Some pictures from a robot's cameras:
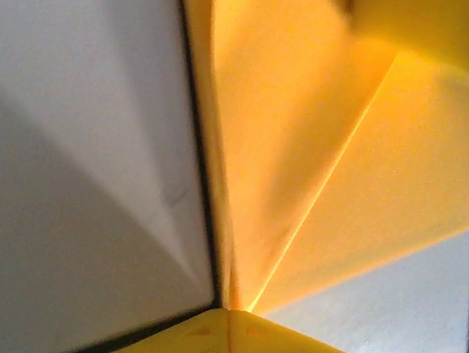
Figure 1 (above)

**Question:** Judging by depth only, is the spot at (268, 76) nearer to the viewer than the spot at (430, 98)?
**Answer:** Yes

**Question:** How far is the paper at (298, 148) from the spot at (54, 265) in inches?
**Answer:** 2.4 inches

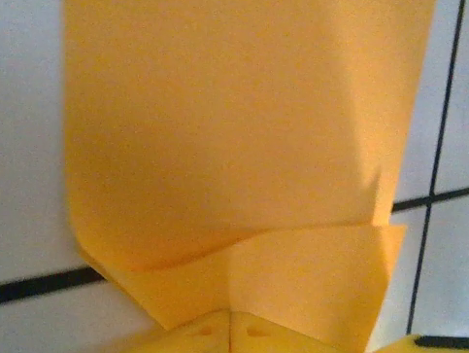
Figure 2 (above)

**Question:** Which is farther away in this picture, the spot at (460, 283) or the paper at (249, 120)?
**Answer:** The spot at (460, 283)

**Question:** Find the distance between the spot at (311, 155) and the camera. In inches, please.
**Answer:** 4.0 inches

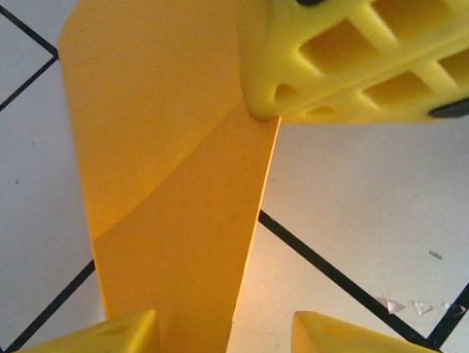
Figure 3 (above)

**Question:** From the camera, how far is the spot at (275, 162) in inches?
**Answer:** 5.7 inches

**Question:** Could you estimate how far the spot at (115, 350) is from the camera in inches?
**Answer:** 2.7 inches

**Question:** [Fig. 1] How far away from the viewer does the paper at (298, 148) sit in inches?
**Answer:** 3.7 inches

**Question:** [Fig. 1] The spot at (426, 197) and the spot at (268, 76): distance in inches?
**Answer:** 2.6 inches

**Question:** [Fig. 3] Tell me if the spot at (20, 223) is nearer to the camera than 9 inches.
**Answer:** Yes

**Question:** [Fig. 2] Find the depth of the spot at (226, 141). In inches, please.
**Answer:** 3.3 inches

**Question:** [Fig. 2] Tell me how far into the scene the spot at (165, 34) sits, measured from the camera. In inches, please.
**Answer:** 2.8 inches

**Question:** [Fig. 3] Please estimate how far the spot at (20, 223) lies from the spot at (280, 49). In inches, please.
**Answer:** 5.4 inches

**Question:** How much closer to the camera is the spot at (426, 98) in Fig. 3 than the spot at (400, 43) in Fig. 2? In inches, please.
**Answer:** 1.8 inches

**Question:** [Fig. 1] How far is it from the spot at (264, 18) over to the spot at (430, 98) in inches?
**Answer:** 2.3 inches

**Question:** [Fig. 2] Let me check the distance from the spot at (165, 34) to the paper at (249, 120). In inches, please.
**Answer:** 1.0 inches

